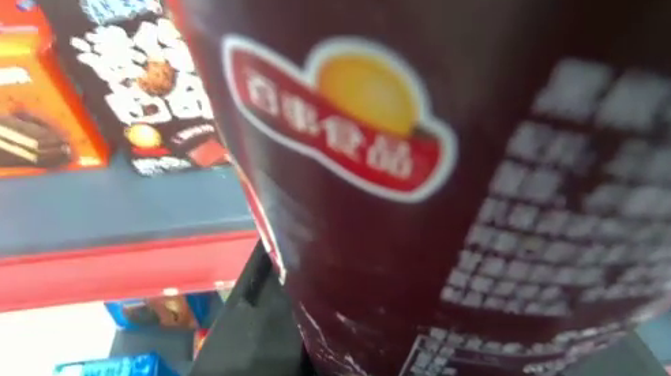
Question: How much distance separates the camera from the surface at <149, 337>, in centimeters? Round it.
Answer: 67

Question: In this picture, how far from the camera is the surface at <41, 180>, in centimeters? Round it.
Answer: 35

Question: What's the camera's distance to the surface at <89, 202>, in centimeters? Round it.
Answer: 33

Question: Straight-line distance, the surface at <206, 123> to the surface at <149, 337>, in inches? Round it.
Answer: 19

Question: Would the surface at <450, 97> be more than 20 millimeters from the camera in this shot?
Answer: Yes.

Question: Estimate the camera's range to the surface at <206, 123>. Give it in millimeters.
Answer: 313

